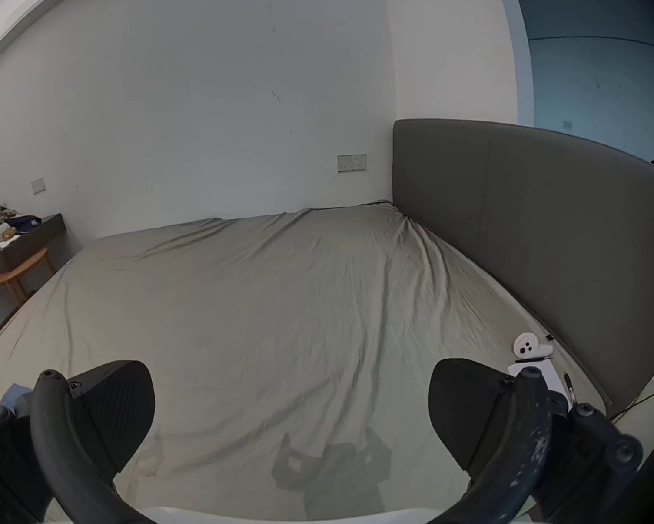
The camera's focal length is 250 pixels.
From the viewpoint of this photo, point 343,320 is 64.1 cm away.
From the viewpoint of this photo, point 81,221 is 107.5 cm away.
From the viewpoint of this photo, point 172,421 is 36.4 cm away.
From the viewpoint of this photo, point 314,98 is 111.2 cm away.
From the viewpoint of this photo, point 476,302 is 66.1 cm away.
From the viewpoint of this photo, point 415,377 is 47.9 cm away.
